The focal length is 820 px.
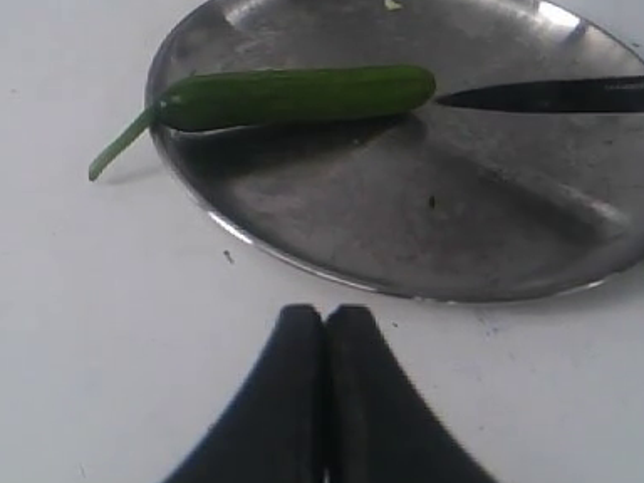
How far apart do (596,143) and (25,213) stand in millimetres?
244

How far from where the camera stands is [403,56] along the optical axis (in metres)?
0.408

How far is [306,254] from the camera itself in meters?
0.309

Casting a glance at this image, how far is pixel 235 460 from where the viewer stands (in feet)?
0.264

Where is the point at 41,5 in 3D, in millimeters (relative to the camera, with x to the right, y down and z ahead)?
(-153, -128, 439)

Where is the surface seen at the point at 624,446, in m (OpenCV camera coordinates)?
(0.093, 0.063, 0.267)

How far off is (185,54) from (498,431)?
223mm

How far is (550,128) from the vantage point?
0.377 m

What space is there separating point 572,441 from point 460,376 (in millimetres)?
39

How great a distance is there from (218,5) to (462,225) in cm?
17.7

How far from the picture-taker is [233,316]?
291 millimetres

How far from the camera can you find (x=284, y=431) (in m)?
0.086

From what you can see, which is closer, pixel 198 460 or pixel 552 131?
pixel 198 460

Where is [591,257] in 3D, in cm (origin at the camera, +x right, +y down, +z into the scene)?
(10.2, 0.6, 31.7)

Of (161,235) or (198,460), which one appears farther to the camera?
(161,235)

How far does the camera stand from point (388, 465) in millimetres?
80

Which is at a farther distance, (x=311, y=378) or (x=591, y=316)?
(x=591, y=316)

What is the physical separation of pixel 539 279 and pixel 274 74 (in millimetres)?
137

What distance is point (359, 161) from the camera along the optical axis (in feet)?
1.151

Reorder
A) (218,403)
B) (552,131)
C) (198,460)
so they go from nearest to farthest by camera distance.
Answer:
(198,460) < (218,403) < (552,131)

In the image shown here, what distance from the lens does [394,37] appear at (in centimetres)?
41.9

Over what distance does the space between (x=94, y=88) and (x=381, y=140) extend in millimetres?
139

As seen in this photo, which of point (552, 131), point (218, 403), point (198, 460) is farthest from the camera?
point (552, 131)
